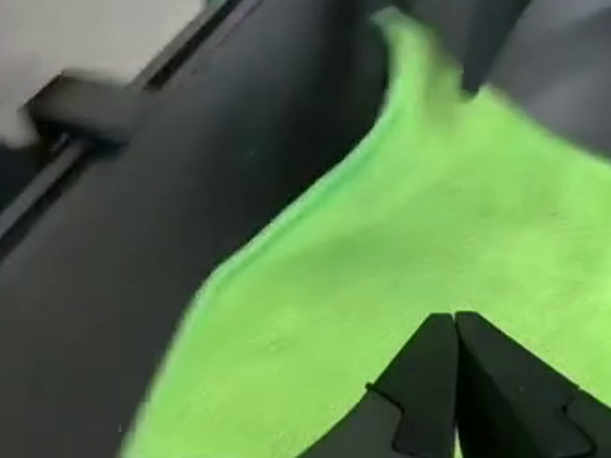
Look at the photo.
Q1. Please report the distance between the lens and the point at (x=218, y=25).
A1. roughly 27.8 cm

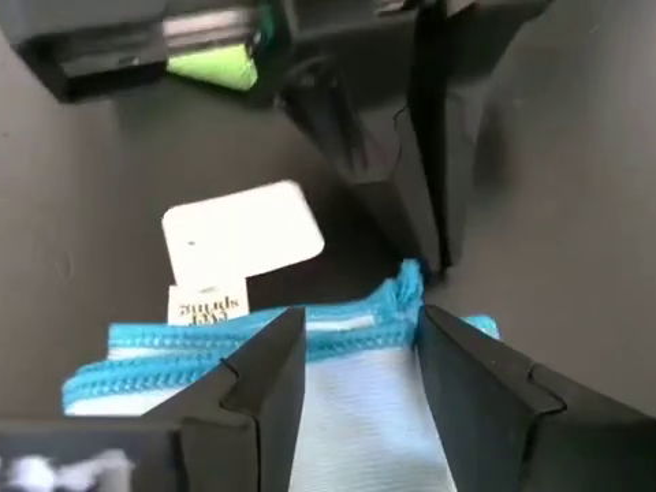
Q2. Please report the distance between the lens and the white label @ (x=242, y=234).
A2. roughly 15.7 cm

